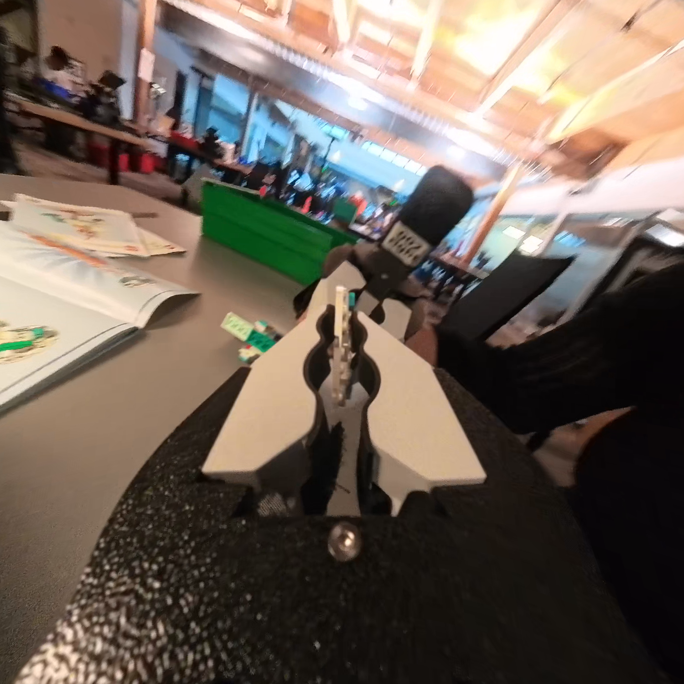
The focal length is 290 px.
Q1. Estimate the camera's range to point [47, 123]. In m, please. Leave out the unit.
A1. 3.801

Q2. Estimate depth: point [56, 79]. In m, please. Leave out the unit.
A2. 3.639

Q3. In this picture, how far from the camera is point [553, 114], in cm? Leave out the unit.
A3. 439.6

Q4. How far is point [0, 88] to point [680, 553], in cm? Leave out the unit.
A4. 254.1

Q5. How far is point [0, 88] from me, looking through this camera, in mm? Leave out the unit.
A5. 1350

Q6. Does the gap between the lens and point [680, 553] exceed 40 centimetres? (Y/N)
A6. N.

